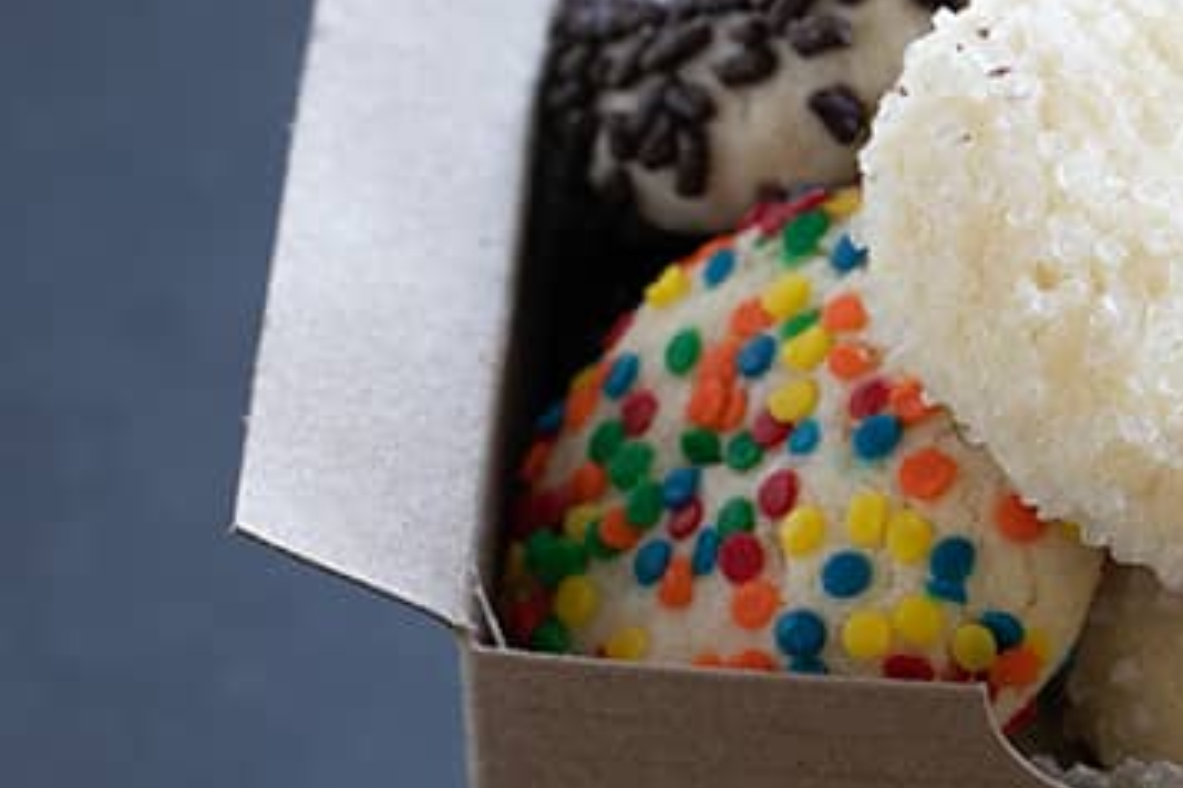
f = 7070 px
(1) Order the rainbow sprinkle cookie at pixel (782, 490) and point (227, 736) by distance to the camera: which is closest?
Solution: That would be the rainbow sprinkle cookie at pixel (782, 490).
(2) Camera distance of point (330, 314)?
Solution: 20.4 inches.
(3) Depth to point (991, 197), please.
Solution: 19.5 inches.
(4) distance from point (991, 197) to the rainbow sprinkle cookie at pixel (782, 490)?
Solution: Close to 1.3 inches.
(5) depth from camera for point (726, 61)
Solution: The camera is 21.5 inches from point (726, 61).
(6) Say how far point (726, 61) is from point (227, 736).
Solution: Straight line: 4.8 inches.
